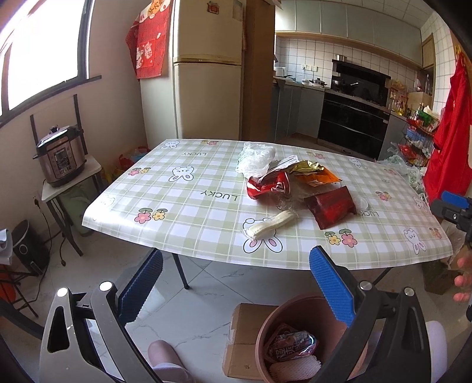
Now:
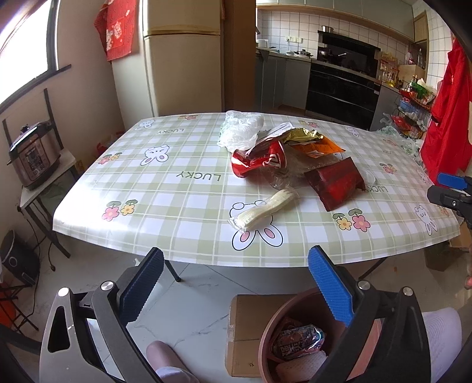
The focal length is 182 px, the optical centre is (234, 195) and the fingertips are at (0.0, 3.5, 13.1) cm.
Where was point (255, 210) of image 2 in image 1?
[262, 224]
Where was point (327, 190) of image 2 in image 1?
[323, 213]
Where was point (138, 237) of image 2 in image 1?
[167, 237]
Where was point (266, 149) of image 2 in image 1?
[275, 177]
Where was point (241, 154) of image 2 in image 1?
[254, 180]
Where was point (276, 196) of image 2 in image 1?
[279, 215]
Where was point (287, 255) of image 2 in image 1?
[285, 259]
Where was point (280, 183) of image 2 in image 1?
[284, 205]
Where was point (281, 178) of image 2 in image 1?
[285, 202]
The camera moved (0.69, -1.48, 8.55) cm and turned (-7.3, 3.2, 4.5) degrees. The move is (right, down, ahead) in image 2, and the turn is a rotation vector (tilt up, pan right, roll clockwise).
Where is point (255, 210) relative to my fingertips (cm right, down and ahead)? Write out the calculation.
Same point in image 1: (262, 224)
Lens distortion: small
Corrected for the turn = (262, 224) rotated by (7.3, -3.2, -4.5) degrees = (253, 199)
Disparity in y = 199 - 210 = -11 px
Pixels from centre = 199 - 195 = 4 px
Depth = (focal length * move down - pixels from centre * move ahead) / disparity = (182 * (-1.48) - 4 * 8.55) / (-11) = (-269.36 - 34.2) / (-11) = -303.56 / (-11) = 27.6 cm
Right of the camera = (x - centre x) * depth / focal length = (255 - 234) * 27.6 / 182 = 3.2 cm
Down from the camera = (y - centre y) * depth / focal length = (210 - 195) * 27.6 / 182 = 2.3 cm
From the fingertips = (right, down, depth) - fingertips = (3.2, 2.3, 27.6) - (0.0, 3.5, 13.1) = (3.2, -1.2, 14.5) cm
Between the fingers? no
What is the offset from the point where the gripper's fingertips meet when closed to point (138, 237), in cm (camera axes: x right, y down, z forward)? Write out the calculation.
Same point in image 1: (167, 237)
Lens distortion: too large to triangulate
Depth by eye ≈ 25.7 cm
Right of the camera ≈ -15.5 cm
Down from the camera ≈ 6.6 cm
From the fingertips = (right, down, depth) - fingertips = (-15.5, 6.6, 25.7) - (0.0, 3.5, 13.1) = (-15.5, 3.1, 12.6) cm
Between the fingers? no
